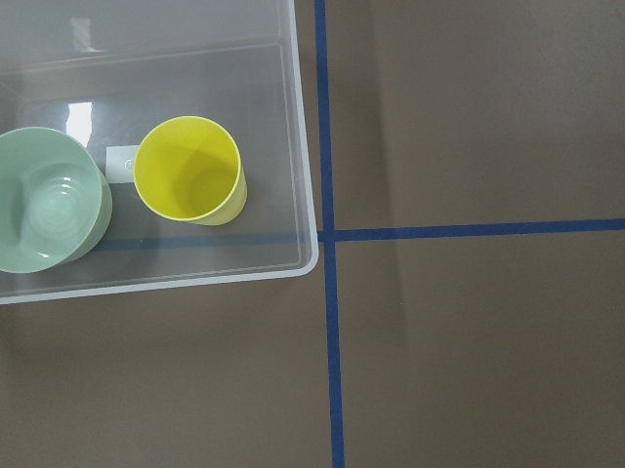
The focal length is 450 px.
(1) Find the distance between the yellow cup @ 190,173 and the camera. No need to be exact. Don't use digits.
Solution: thirty-nine centimetres
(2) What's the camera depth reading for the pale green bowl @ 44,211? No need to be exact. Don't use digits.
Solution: forty centimetres
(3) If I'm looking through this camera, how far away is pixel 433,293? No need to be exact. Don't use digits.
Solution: thirty-nine centimetres
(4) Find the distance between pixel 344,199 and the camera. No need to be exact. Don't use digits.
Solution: forty centimetres
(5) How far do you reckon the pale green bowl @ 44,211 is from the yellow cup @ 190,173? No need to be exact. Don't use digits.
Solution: fourteen centimetres
